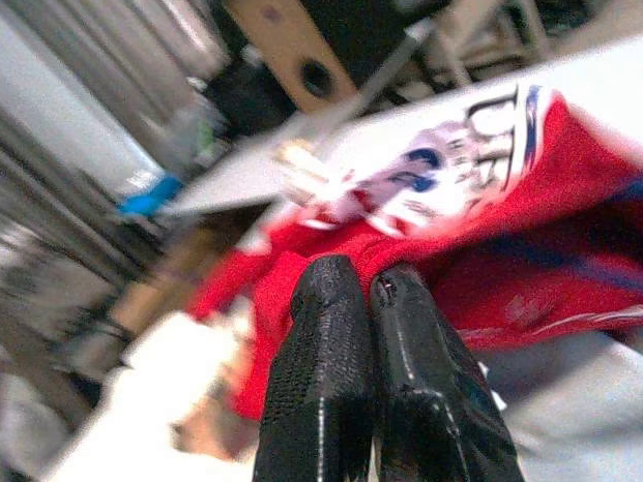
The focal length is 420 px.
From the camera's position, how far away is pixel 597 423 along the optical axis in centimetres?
21.4

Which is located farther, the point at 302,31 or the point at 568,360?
the point at 302,31

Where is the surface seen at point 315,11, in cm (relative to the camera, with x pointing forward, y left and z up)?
(84.4, 1.3, 46.4)

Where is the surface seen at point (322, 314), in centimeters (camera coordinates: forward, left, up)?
(6.9, 0.0, -1.2)

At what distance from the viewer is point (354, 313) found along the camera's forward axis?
0.230ft

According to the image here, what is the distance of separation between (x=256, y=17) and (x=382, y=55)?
291 millimetres

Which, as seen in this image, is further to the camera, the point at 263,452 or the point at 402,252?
the point at 402,252

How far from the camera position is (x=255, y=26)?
3.088 ft

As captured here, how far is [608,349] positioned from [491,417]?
19.8cm

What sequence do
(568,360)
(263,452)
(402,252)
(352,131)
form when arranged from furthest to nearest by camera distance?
(352,131) > (568,360) > (402,252) > (263,452)

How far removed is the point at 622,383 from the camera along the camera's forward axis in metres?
0.206

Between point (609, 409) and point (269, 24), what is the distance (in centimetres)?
93.7

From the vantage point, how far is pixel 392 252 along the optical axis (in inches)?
3.54

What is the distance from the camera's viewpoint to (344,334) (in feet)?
0.214

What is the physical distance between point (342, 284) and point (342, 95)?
93.6 cm

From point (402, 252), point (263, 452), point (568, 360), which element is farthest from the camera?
point (568, 360)

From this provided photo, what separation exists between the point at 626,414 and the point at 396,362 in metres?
0.215

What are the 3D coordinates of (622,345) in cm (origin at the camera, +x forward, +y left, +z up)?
(21.0, -15.3, -5.3)

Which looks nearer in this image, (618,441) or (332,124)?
(618,441)

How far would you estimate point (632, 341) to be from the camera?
0.212 metres

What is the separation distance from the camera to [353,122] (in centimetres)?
84.3

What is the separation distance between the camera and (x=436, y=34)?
1.041 metres
